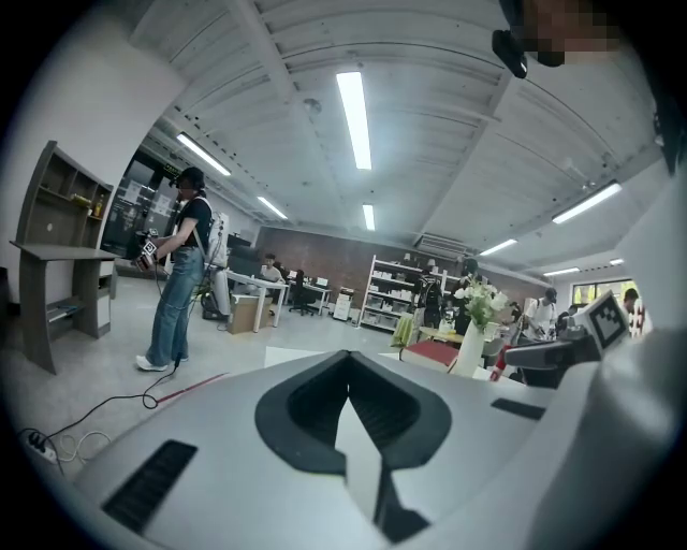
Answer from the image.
Is point (354, 345) more in the foreground than point (333, 291)? True or false? Answer: True
camera to point (283, 207) distance pls Answer: 4.43 m
In this picture, how far from the camera is point (394, 164)? Answer: 2.11 m
Point (429, 234) vs point (455, 192): is the first one nearer the camera? True or false? Answer: False
What's the distance to point (368, 230) from the camera position? Answer: 4.75 m
